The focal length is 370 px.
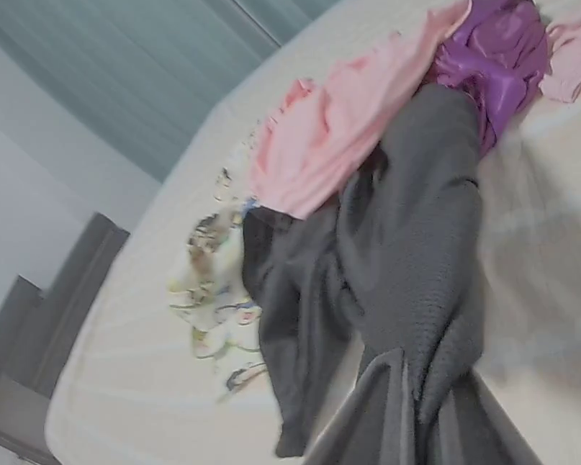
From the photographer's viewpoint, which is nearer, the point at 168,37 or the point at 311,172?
the point at 311,172

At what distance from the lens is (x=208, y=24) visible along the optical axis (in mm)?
1742

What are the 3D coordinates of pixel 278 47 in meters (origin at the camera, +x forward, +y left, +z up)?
(1.738, 0.097, 0.897)

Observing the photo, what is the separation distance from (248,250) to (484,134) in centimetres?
23.6

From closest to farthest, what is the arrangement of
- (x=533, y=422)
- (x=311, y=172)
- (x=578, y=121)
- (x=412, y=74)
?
(x=533, y=422)
(x=578, y=121)
(x=412, y=74)
(x=311, y=172)

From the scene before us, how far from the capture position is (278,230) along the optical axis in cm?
35.2

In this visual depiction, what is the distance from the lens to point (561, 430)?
0.418 ft

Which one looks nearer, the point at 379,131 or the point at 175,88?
the point at 379,131

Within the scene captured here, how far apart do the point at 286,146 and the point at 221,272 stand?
131mm

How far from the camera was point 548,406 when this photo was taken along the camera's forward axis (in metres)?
0.14

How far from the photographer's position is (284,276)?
0.30 meters

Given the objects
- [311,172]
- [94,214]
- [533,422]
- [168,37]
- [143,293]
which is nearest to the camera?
[533,422]

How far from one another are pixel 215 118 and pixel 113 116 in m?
1.40

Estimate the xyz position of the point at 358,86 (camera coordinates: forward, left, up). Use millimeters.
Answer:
(304, -55, 125)

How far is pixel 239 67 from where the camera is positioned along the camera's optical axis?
6.248 feet

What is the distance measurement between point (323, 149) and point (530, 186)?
0.17m

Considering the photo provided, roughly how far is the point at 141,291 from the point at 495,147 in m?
0.77

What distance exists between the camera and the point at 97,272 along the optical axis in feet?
8.29

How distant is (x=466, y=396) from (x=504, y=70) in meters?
0.24

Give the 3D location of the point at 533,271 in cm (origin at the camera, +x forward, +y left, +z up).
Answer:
(17.4, -12.8, -2.6)

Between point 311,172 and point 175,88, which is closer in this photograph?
point 311,172

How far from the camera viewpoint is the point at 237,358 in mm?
360

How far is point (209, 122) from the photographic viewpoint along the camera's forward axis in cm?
154.1
